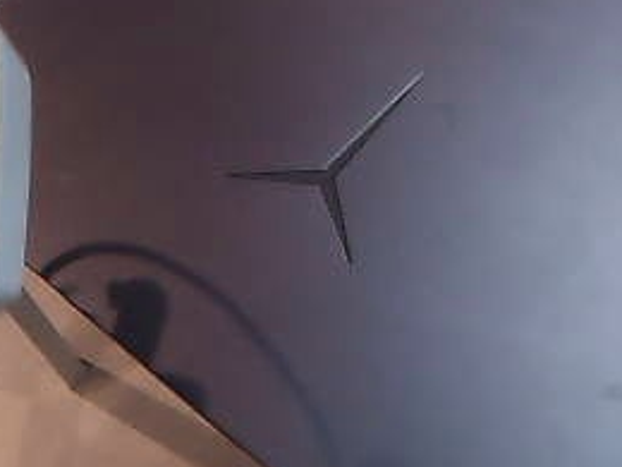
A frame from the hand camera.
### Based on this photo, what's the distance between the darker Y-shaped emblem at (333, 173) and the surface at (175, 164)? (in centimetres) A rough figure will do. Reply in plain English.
A string stretched from the darker Y-shaped emblem at (333, 173) to the surface at (175, 164) would measure 6 centimetres.

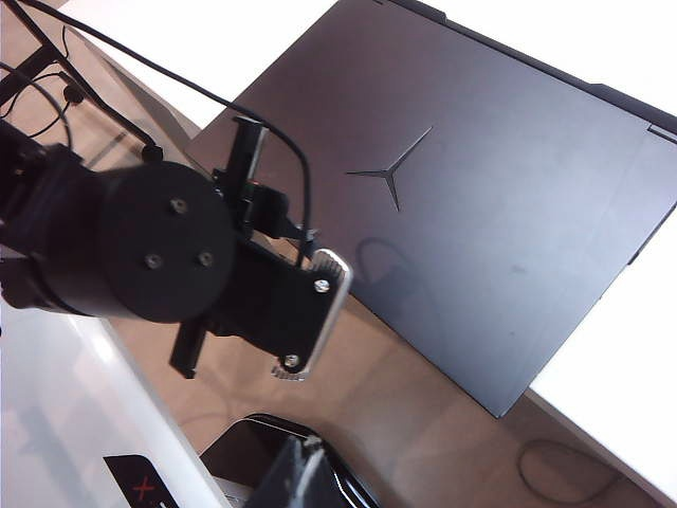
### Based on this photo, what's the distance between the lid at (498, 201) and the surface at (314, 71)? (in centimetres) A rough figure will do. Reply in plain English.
A string stretched from the lid at (498, 201) to the surface at (314, 71) would measure 22 centimetres.

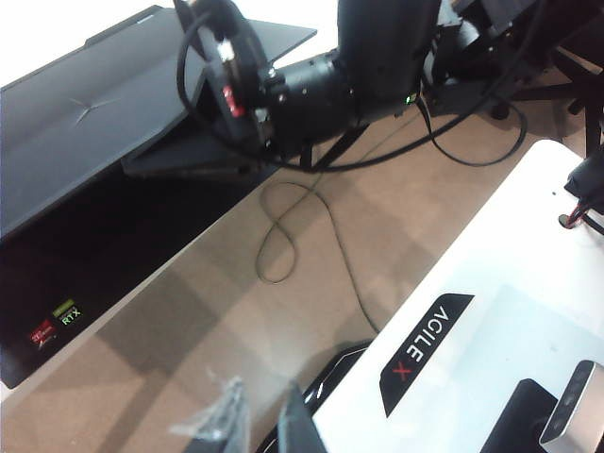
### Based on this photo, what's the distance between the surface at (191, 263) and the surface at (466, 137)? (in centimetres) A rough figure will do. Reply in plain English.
A string stretched from the surface at (191, 263) to the surface at (466, 137) would measure 105 centimetres.

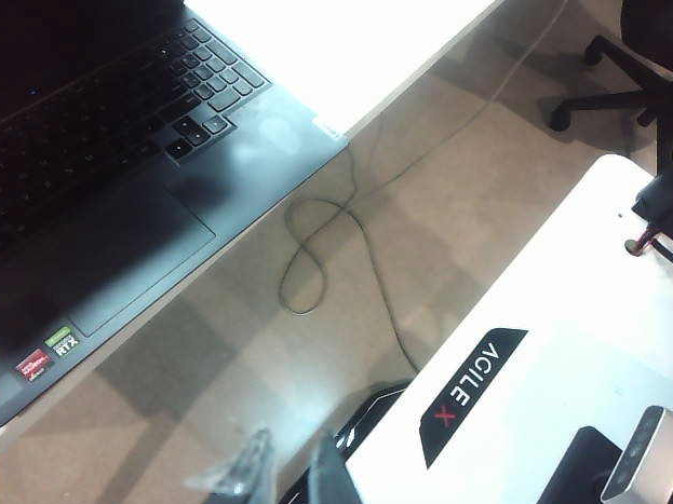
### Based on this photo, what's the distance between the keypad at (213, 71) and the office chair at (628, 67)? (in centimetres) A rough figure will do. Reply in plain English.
A string stretched from the keypad at (213, 71) to the office chair at (628, 67) would measure 162 centimetres.

